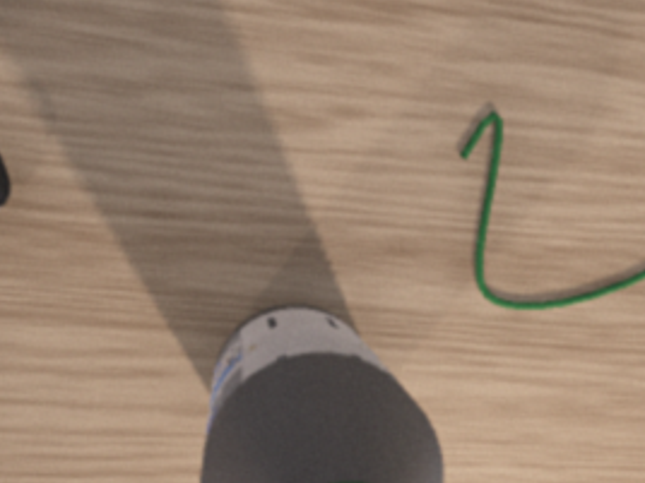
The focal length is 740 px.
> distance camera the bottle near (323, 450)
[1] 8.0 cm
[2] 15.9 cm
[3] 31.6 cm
2
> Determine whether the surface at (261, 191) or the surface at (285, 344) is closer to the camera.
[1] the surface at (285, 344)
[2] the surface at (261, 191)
1
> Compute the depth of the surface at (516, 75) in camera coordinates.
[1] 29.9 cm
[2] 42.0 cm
1
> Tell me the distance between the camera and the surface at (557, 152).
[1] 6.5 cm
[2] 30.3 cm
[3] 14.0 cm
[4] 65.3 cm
2
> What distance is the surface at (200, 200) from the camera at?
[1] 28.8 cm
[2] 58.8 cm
1
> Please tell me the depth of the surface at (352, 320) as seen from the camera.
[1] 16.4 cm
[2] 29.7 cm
2
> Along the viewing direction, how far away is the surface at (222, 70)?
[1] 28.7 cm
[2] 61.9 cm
1
